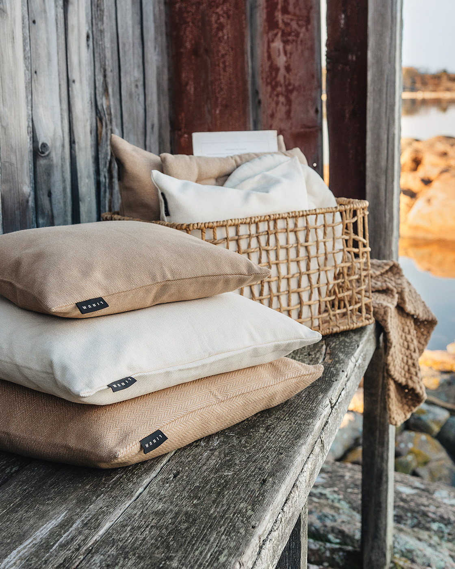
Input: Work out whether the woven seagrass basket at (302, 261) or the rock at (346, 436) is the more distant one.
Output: the rock
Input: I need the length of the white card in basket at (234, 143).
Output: 23 cm
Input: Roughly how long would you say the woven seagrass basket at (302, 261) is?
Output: 62 cm
